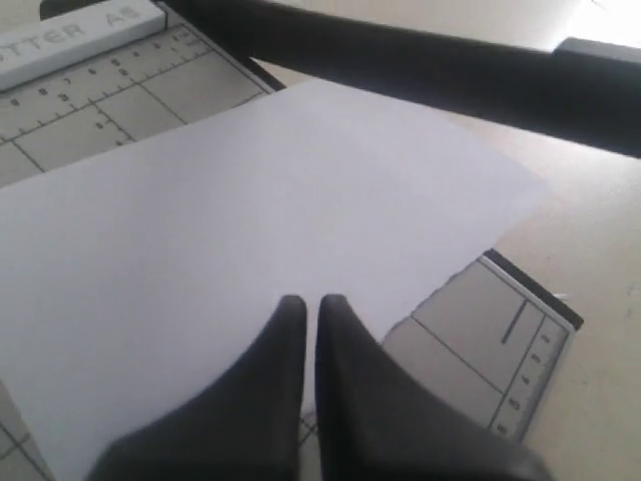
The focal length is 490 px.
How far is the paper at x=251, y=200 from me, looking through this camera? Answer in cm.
17.6 cm.
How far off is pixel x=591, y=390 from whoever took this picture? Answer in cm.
20.1 cm.
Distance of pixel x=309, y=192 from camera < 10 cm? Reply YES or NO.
NO.
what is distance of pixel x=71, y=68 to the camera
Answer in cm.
18.8 cm.
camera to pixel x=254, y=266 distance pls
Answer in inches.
6.3 in.
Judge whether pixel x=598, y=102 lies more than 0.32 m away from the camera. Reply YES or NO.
NO.
